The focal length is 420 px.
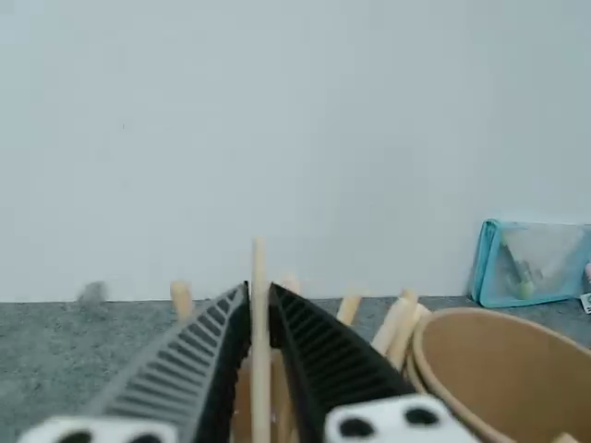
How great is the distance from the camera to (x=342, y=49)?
1.329 ft

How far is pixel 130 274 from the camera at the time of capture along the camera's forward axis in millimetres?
424

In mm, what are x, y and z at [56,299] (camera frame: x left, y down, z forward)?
(231, 74, 407)

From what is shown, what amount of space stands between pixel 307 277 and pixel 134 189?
215mm

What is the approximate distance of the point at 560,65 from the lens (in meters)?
0.49

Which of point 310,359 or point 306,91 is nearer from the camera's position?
point 310,359

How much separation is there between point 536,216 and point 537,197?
0.094ft

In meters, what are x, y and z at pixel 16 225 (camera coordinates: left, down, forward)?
(0.246, 0.002, 0.371)

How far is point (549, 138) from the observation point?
530 millimetres

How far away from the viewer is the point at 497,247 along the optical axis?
54.4 cm

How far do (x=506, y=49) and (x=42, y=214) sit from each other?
50.3 cm

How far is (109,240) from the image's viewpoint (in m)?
0.40

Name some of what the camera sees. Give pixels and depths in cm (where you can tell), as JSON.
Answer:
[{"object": "single upright wooden chopstick", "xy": [259, 268]}, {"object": "plain white wall", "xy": [295, 138], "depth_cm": 42.4}, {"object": "light blue zip pouch", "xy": [531, 263], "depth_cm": 57.9}]

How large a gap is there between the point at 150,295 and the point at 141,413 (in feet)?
1.26

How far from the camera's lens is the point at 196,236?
0.43m

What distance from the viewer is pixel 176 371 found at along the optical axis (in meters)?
0.09

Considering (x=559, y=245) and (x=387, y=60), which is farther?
(x=559, y=245)
